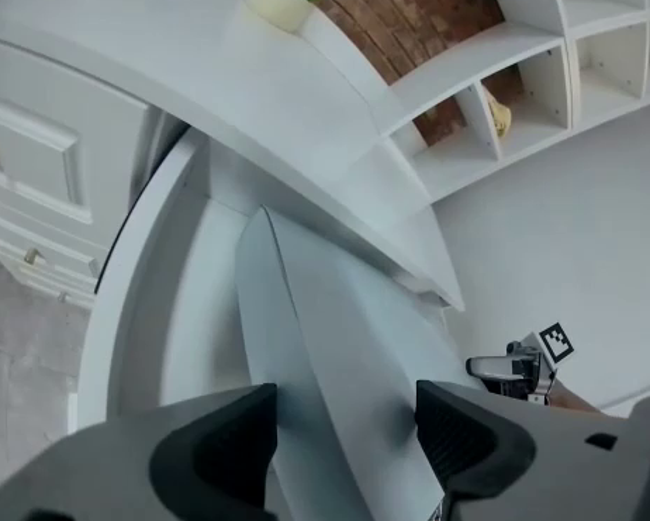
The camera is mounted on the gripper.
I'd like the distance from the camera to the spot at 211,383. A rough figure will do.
~16 centimeters
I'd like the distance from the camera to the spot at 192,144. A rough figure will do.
~15 centimeters
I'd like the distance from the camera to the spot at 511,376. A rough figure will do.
~19 centimeters
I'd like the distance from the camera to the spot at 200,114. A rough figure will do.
~11 centimeters
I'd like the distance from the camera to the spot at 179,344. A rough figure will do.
~16 centimeters
